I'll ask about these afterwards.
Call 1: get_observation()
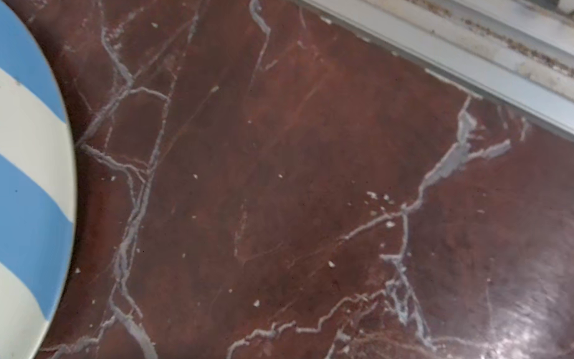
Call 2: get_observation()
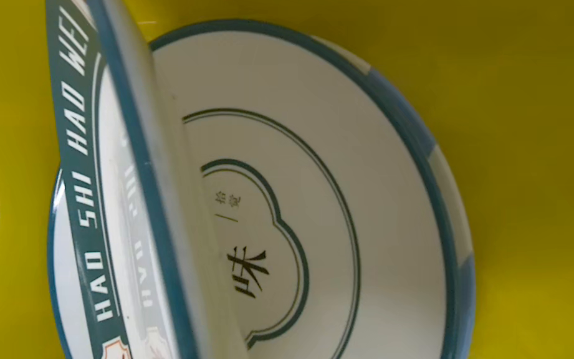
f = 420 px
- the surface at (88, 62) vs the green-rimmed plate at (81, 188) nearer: the surface at (88, 62)
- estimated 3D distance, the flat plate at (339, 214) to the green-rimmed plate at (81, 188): 0.102 metres
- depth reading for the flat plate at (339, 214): 0.143 metres
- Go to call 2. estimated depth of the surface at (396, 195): 0.132 metres
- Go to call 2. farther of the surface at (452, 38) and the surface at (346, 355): the surface at (452, 38)
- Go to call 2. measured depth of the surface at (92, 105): 0.135 metres
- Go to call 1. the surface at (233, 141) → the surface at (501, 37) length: 0.130 metres
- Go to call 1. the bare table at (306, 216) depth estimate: 0.155 metres
